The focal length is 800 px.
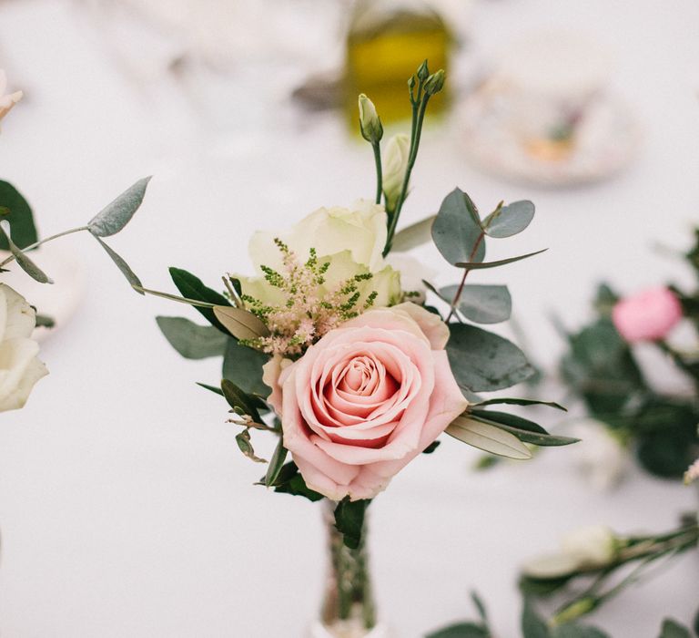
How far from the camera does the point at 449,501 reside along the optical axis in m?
0.74

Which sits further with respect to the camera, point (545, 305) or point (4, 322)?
point (545, 305)

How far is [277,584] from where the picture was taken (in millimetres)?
672

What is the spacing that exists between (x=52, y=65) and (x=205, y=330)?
3.32 feet

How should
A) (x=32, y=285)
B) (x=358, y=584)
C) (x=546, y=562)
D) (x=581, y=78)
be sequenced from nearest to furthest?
(x=358, y=584) < (x=546, y=562) < (x=32, y=285) < (x=581, y=78)

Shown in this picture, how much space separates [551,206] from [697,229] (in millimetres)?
386

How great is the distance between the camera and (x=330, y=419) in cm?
36

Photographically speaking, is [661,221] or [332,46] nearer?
[661,221]

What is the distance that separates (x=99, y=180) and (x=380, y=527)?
2.07 ft

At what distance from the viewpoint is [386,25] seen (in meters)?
1.03

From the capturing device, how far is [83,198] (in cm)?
104

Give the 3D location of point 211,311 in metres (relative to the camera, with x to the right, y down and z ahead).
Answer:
(-0.07, 0.00, 0.40)

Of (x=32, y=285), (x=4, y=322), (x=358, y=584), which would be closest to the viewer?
(x=4, y=322)

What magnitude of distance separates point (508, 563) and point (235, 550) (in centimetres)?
24

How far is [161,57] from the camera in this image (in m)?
1.21

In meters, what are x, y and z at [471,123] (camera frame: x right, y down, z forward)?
(0.17, -0.28, 1.13)

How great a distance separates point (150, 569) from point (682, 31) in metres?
1.23

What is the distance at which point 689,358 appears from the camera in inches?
28.3

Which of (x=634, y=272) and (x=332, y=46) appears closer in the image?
(x=634, y=272)

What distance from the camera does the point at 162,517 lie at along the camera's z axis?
2.35 feet

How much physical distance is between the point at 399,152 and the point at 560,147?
71 centimetres

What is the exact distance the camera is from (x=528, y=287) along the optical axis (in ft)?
3.09

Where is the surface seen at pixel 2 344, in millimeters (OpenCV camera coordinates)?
(-156, 12, 358)
